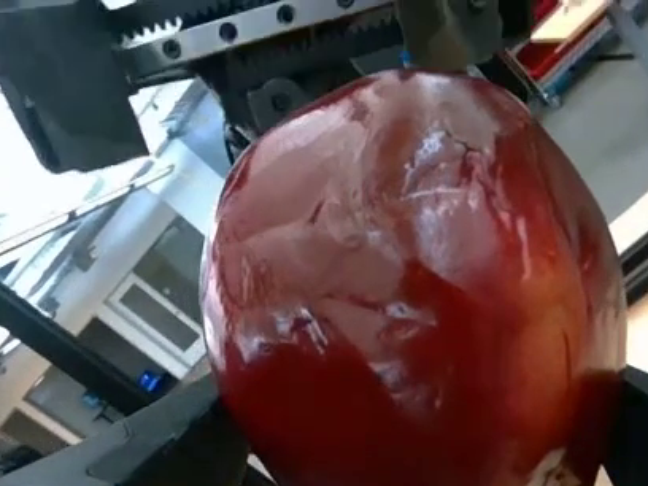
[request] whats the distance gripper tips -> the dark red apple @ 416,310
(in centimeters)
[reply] roughly 4.6 centimeters
